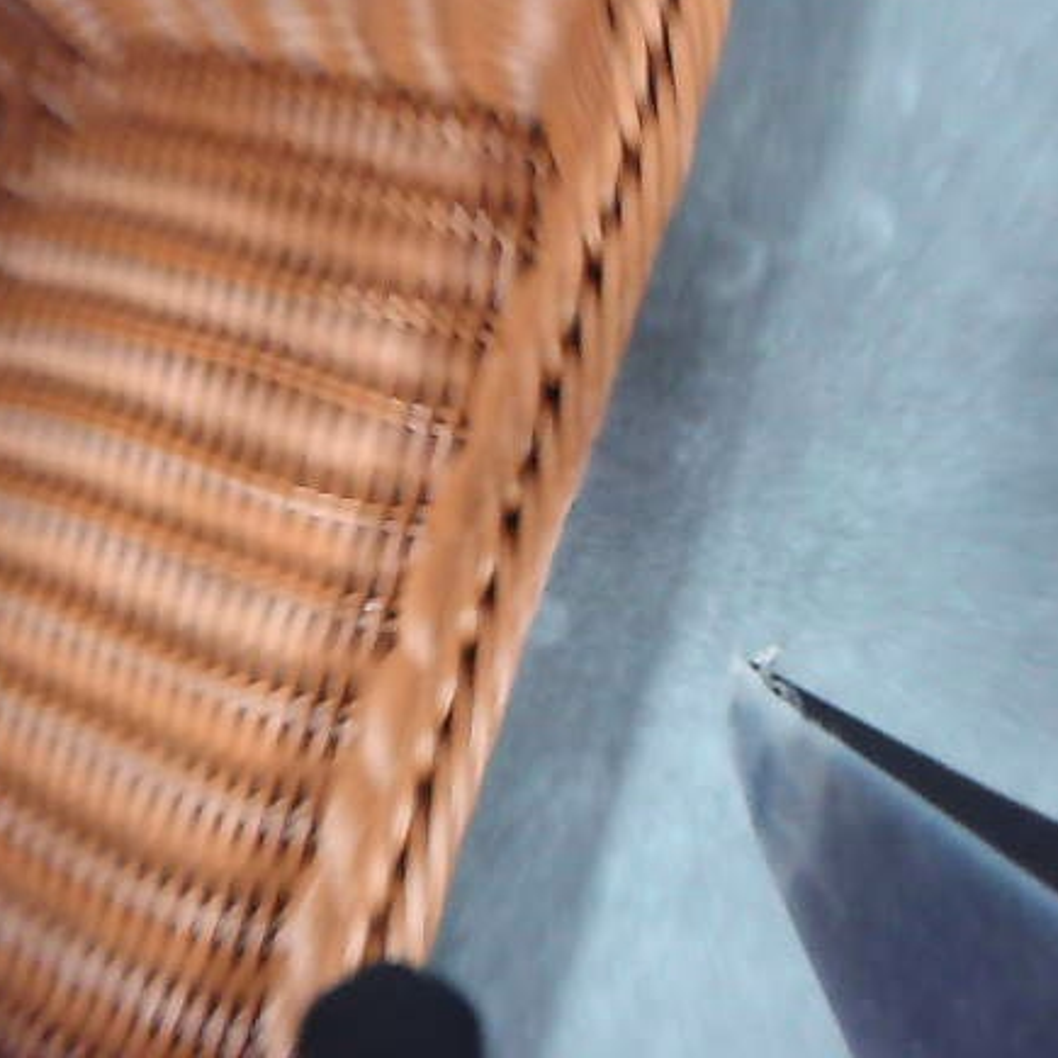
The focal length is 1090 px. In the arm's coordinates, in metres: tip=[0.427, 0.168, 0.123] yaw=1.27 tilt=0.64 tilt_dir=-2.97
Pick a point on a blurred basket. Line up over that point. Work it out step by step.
Blurred basket: pixel (190, 477)
Going straight down, the gripper lands at: (443, 682)
Gap right in the picture: about -0.076 m
Gap up in the picture: about 0.045 m
Picture right, in the arm's axes = (cos(yaw), sin(yaw)) = (cos(1.27), sin(1.27)) = (0.296, 0.955)
Picture up, in the arm's axes = (-sin(yaw), cos(yaw)) = (-0.955, 0.296)
Move = gap right * picture right + gap up * picture up = -0.076 * (0.296, 0.955) + 0.045 * (-0.955, 0.296) = (-0.065, -0.059) m
Target = tip + move = (0.427, 0.168) + (-0.065, -0.059) = (0.362, 0.109) m
Length of the move = sqrt((-0.065)^2 + (-0.059)^2) = 0.088 m
Lined up to begin with (within 0.02 m)? 0.088 >= 0.02, so no
